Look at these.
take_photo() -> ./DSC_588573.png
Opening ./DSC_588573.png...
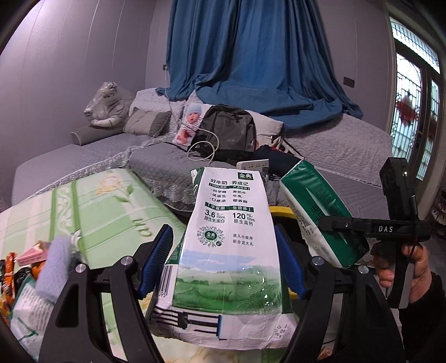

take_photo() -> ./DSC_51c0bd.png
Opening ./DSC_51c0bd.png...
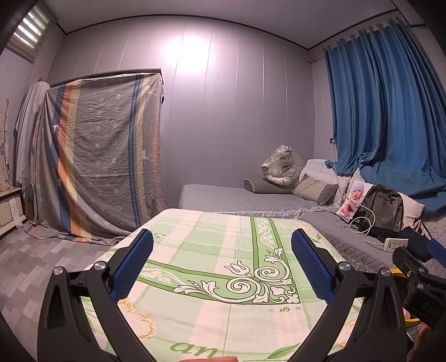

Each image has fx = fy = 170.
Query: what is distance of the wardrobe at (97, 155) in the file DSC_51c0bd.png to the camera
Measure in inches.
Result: 49.6
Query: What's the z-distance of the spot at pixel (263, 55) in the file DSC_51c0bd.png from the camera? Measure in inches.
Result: 79.6
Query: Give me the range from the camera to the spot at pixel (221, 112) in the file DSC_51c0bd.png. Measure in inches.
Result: 80.1
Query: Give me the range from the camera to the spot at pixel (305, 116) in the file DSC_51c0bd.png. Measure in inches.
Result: 92.4
